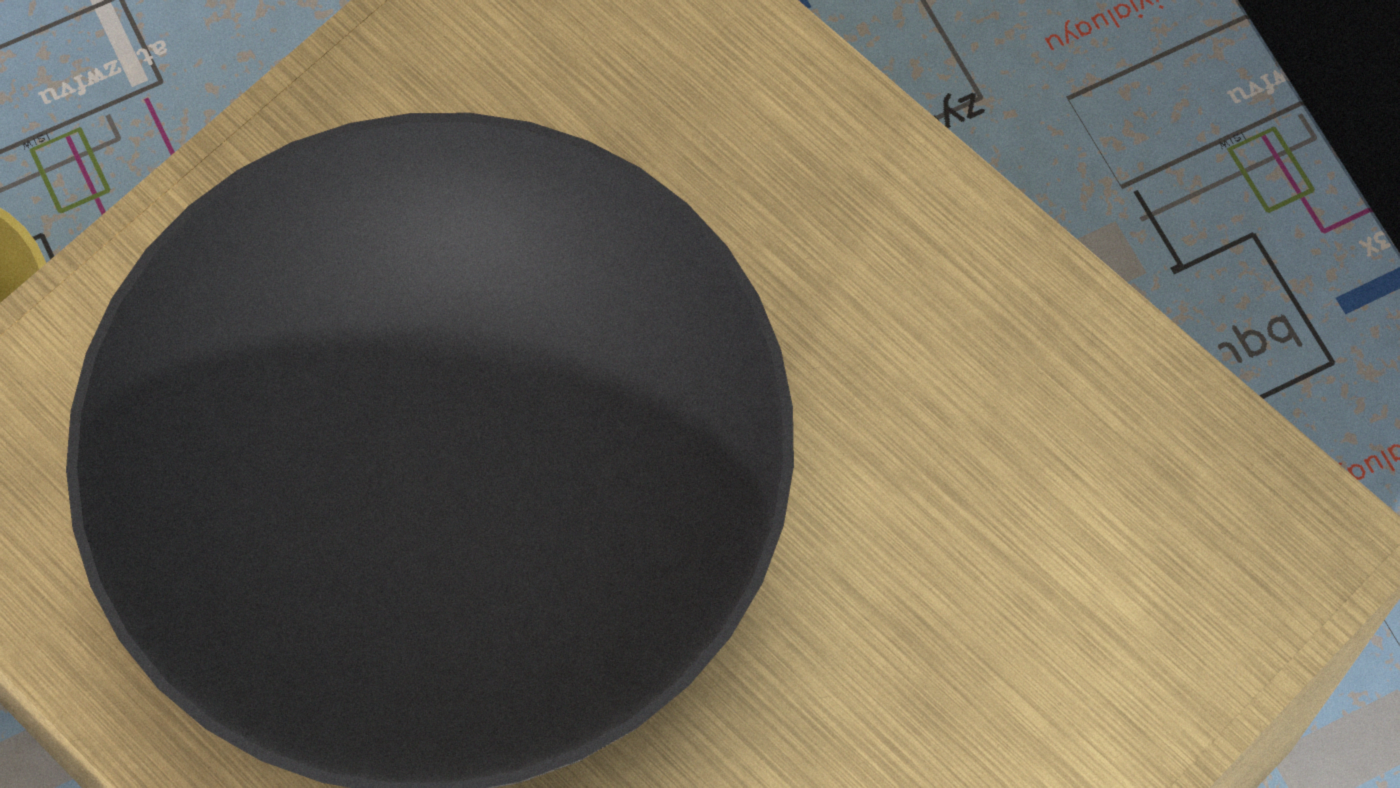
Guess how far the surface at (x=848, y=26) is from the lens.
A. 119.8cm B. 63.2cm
A
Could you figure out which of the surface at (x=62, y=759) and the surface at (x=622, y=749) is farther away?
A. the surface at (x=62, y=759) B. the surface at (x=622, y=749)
A
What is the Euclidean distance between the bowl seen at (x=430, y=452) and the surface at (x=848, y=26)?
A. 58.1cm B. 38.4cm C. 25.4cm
B
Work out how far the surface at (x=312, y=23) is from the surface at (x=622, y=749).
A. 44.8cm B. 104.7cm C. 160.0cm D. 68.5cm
A
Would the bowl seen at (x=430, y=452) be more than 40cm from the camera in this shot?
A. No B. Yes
B
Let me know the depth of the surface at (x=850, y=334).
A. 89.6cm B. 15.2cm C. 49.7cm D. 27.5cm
A
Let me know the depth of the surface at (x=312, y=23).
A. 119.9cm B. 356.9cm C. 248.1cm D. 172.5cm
A
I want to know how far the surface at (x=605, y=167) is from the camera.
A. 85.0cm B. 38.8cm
A
